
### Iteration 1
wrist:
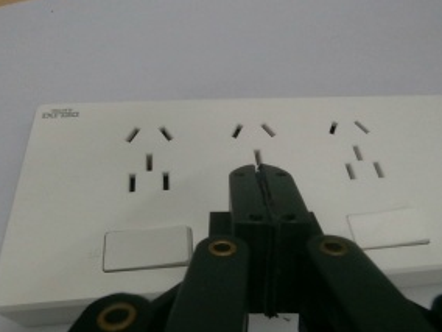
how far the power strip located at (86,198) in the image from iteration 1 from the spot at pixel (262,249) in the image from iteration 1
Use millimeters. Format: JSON {"value_mm": 73}
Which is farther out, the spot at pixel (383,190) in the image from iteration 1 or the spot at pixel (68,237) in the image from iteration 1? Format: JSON {"value": "spot at pixel (383,190) in the image from iteration 1"}

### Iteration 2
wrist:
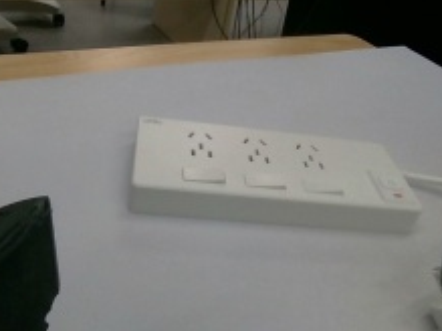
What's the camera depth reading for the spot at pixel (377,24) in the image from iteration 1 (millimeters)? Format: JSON {"value_mm": 246}
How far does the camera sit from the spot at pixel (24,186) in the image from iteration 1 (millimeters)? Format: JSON {"value_mm": 124}
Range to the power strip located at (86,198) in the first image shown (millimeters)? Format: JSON {"value_mm": 123}
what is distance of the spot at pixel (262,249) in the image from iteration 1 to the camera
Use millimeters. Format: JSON {"value_mm": 80}
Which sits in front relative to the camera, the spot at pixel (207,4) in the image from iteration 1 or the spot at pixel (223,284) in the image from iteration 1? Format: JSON {"value": "spot at pixel (223,284) in the image from iteration 1"}
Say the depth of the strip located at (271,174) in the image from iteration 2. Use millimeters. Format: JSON {"value_mm": 320}
